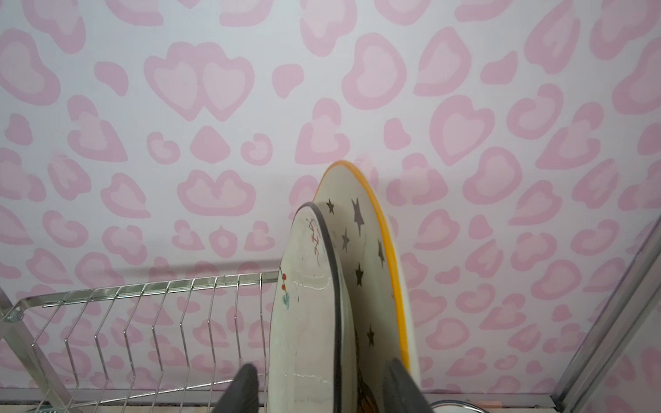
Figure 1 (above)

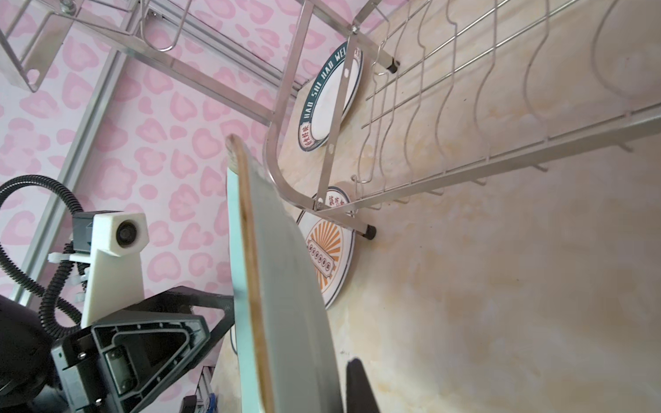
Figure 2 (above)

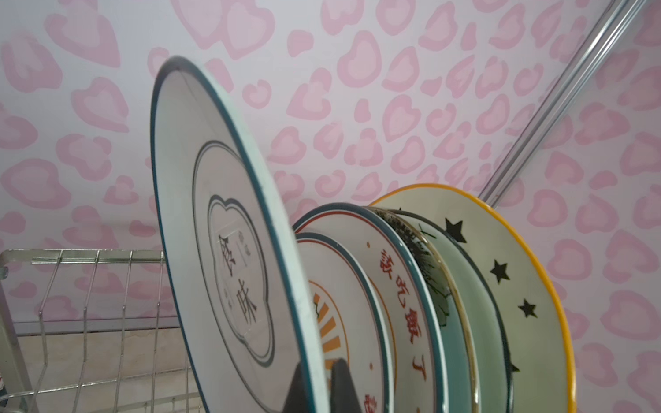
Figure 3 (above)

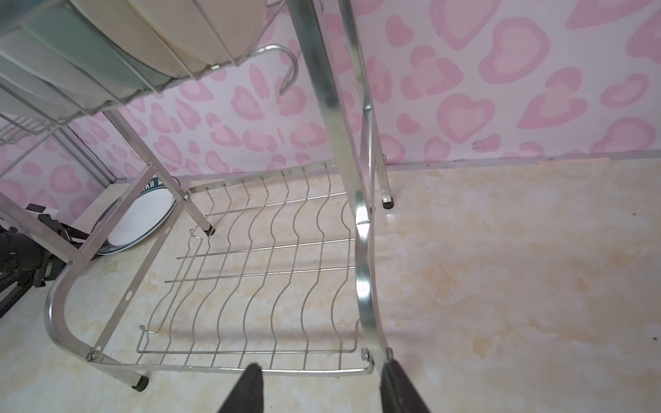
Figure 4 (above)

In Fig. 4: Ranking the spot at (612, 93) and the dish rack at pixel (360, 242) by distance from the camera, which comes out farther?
The spot at (612, 93).
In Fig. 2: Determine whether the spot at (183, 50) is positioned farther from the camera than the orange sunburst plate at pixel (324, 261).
Yes.
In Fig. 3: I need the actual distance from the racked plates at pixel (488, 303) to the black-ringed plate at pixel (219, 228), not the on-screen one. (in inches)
5.9 inches.
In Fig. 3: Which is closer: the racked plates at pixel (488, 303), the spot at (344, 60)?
The racked plates at pixel (488, 303).
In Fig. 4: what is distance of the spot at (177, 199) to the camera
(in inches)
17.8 inches.
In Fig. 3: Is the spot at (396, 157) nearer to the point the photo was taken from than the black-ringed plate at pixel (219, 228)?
No.
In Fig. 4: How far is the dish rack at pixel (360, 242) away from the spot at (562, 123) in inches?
14.3 inches.
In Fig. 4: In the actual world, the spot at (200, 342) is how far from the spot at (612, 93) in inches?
22.8 inches.
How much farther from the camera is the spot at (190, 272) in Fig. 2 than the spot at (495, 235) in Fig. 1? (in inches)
11.7 inches.
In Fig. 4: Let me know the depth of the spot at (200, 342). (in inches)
14.6 inches.
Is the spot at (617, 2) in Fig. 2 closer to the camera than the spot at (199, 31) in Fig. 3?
Yes.
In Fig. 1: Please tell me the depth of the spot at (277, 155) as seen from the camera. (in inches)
14.5 inches.
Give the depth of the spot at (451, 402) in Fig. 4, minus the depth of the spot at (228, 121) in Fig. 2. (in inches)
-19.7 inches.
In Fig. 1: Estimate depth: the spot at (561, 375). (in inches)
21.8 inches.
